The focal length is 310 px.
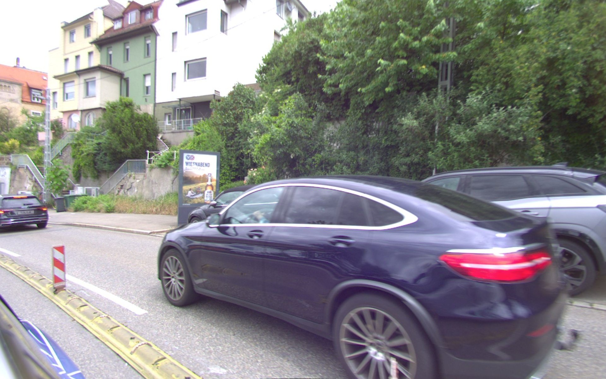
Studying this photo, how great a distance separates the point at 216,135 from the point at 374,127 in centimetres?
877

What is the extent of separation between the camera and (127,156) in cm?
2132

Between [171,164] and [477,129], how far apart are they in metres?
16.0

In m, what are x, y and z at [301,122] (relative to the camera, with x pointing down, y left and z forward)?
(-1.98, -0.10, 9.80)

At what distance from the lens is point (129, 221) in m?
13.2

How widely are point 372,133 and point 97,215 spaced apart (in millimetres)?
15085

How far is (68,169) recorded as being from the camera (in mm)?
24014

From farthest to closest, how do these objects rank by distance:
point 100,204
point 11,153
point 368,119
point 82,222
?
point 11,153 > point 100,204 > point 82,222 > point 368,119

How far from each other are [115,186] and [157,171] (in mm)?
6965

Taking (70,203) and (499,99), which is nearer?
(499,99)

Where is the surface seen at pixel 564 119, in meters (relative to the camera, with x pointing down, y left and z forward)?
(-1.44, -5.73, 6.79)

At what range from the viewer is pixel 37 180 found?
25.5 meters

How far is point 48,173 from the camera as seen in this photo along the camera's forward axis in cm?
2298

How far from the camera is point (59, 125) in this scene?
31.8 meters

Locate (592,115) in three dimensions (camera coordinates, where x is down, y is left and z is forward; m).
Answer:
(-1.52, -6.30, 6.74)

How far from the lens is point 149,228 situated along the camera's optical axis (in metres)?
10.7

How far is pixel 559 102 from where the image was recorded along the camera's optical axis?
6.23 metres

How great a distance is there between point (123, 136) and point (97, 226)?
1080cm

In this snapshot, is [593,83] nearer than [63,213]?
Yes

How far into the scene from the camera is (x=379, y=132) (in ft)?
35.7

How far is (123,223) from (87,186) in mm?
16111

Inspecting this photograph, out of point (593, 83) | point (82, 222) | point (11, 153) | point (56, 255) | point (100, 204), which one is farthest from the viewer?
point (11, 153)

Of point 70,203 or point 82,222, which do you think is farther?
point 70,203
